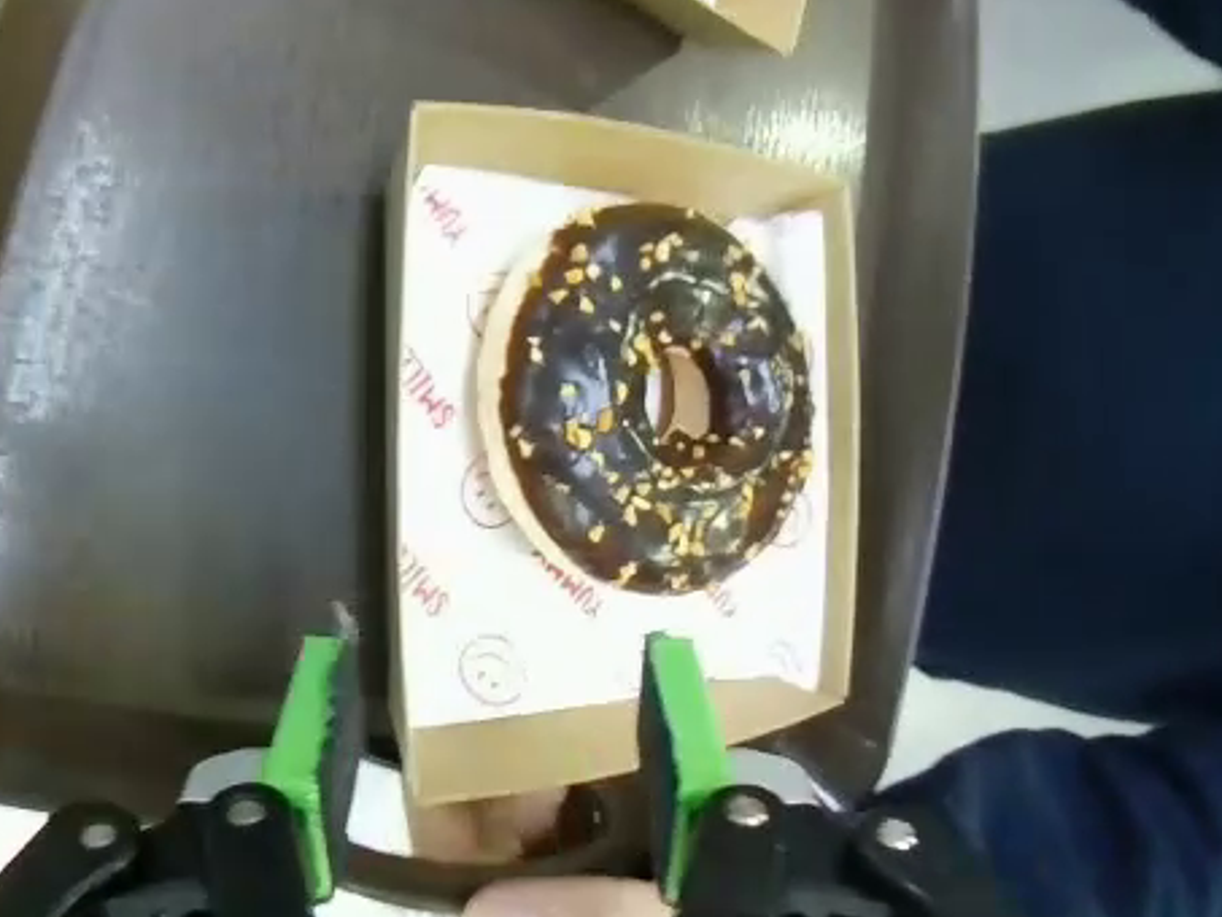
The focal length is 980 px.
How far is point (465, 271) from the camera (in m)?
0.228
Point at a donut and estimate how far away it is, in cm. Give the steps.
Position in the image: (643, 287)
Endpoints: (646, 203), (646, 592)
Apparent size = 592 − 203 = 389 px
True size ≈ 9.3 cm
Distance from the camera = focal length × true size ÷ apparent size = 980 × 9.3 ÷ 389 = 23.4 cm
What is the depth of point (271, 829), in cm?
9.7
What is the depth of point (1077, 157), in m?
0.470
